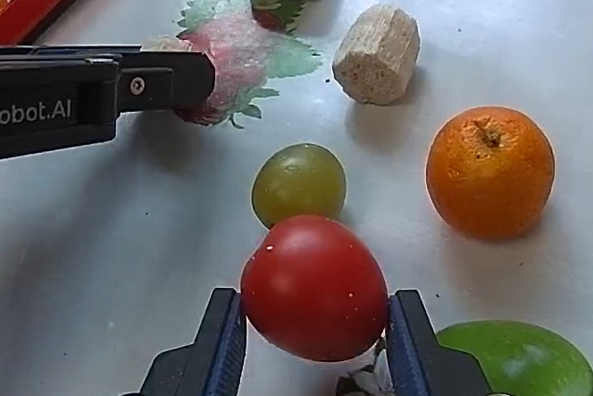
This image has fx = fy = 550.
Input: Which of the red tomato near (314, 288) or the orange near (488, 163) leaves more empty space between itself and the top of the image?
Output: the red tomato
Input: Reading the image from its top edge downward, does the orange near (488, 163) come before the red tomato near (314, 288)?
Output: yes
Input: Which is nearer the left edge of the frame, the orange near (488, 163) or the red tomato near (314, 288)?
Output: the red tomato
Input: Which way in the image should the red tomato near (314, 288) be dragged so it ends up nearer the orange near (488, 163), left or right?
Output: right
